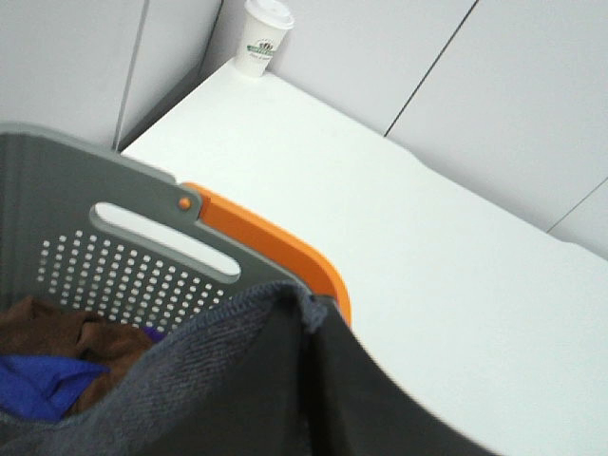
* **nearest pick (the surface at (503, 353), the surface at (297, 161)):** surface at (503, 353)
* **camera depth of the surface at (536, 290) (inches):** 30.9
* **the surface at (541, 198) z distance from camera (inches):** 37.8
* **the surface at (326, 29) vs the surface at (107, 188) nearer:** surface at (107, 188)
* **the surface at (107, 188) / the surface at (536, 290) distance (inches):** 28.1
* **distance camera to the surface at (551, 365) (inches):** 26.1
* **the surface at (551, 365)–the surface at (541, 198) distance (inches):** 16.0
